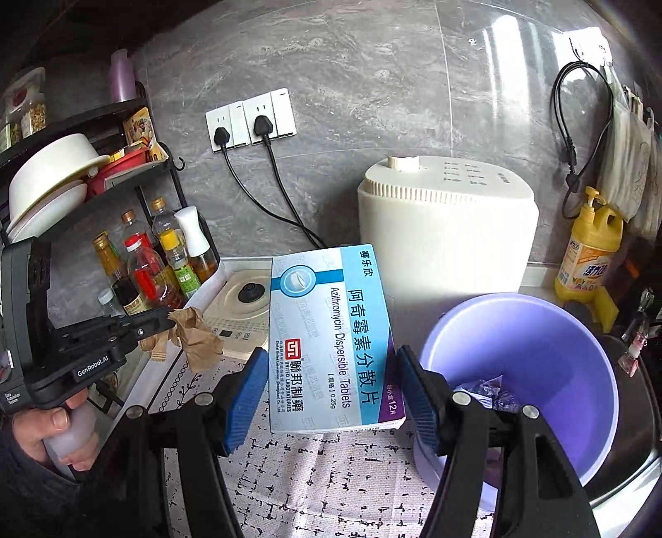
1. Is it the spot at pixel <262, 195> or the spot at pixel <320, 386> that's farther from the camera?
the spot at pixel <262, 195>
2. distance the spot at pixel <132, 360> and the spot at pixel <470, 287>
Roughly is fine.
around 58 cm
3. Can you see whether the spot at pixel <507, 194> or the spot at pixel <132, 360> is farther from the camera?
the spot at pixel <132, 360>
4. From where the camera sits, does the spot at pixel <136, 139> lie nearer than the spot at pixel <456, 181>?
no
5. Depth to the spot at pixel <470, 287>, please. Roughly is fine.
around 22 cm
